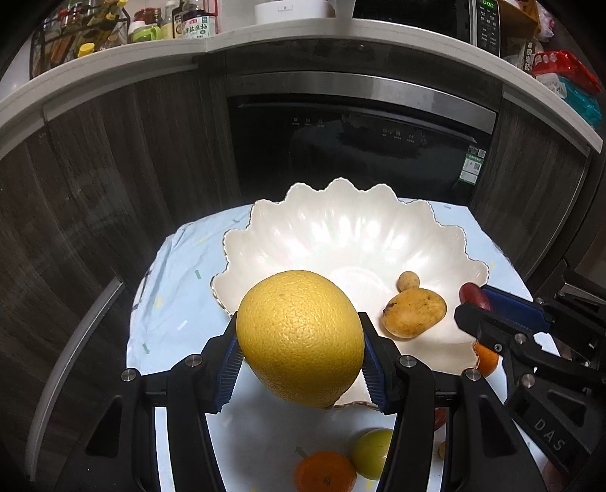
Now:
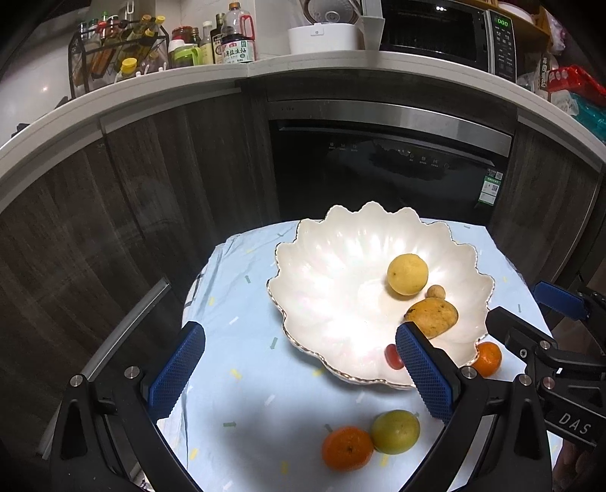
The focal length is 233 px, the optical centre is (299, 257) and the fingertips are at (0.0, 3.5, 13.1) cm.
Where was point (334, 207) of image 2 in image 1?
[296, 185]
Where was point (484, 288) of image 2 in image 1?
[479, 276]
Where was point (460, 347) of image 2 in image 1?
[453, 349]
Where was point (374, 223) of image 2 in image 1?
[342, 203]
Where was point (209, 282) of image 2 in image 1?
[156, 280]
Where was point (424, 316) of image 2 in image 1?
[408, 311]
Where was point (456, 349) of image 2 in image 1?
[450, 352]
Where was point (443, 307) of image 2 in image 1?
[430, 299]
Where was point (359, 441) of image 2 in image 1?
[337, 470]
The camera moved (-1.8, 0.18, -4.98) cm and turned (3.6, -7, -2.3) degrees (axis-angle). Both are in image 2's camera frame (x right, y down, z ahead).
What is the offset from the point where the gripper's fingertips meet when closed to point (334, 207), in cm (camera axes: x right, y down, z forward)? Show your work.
In image 1: (296, 185)
Lens distortion: small
Corrected for the turn = (296, 185) rotated by (-3.6, 7, 2.3) degrees = (327, 201)
Shift in x = 327 − 334 = -7 px, too small to triangulate
Depth by eye ≈ 34.7 cm
Right of the camera ≈ 5.3 cm
Down from the camera ≈ -7.6 cm
From the fingertips = (right, down, depth) − fingertips = (5.3, -7.6, 34.7) − (0.0, 3.5, 13.1) = (5.3, -11.1, 21.6) cm
Between the fingers? no
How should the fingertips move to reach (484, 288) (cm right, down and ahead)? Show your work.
In image 1: (479, 276)
Lens distortion: too large to triangulate
Depth by eye ≈ 22.3 cm
Right of the camera ≈ 23.3 cm
Down from the camera ≈ 4.0 cm
From the fingertips = (right, down, depth) − fingertips = (23.3, 4.0, 22.3) − (0.0, 3.5, 13.1) = (23.3, 0.5, 9.2) cm
Between the fingers? no
